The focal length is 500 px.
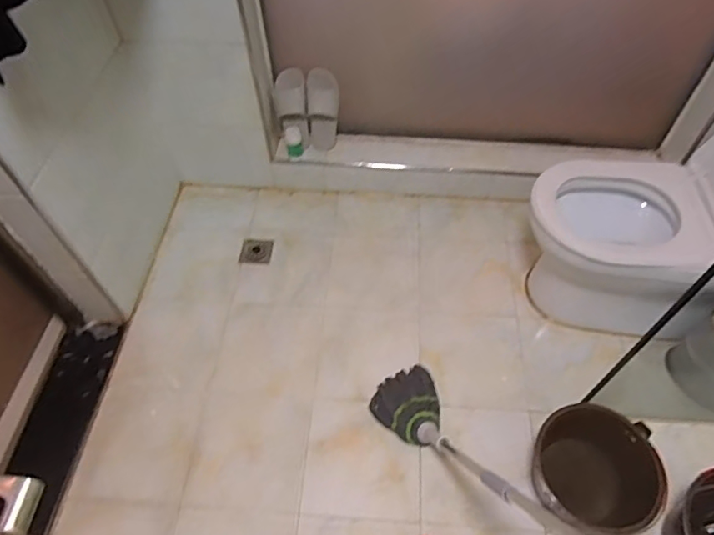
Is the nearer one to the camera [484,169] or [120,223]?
[120,223]

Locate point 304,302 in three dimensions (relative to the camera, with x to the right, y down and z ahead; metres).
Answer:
(-0.166, 0.109, 1.580)

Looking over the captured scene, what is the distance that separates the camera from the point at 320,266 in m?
1.689

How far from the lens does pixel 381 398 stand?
1.375 meters

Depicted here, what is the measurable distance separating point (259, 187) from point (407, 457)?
1089 mm

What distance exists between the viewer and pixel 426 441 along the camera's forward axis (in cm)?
128.1

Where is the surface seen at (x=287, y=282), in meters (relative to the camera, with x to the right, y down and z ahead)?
(-0.228, 0.048, 1.650)

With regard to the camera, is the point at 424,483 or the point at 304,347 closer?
the point at 424,483

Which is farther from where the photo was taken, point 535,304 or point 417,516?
point 535,304

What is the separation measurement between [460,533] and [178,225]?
1308 millimetres

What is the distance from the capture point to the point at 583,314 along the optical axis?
1494 mm

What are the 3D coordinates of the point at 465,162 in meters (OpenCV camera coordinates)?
(0.377, -0.366, 1.760)

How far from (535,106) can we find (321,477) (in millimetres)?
1448

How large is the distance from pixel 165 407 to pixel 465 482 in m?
0.829

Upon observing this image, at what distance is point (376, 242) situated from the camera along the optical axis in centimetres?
174.2

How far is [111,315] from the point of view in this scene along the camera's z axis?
1.521 meters

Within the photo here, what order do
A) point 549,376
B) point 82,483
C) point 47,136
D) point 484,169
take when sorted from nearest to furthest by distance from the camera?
point 47,136 < point 82,483 < point 549,376 < point 484,169

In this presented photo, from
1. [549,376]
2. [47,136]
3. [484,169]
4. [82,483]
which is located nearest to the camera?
[47,136]

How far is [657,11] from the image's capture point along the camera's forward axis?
153.2 cm

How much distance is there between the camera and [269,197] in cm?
183.8

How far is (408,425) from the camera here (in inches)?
51.58

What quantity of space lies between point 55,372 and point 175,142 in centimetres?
79.7

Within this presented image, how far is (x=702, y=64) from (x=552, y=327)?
3.026ft
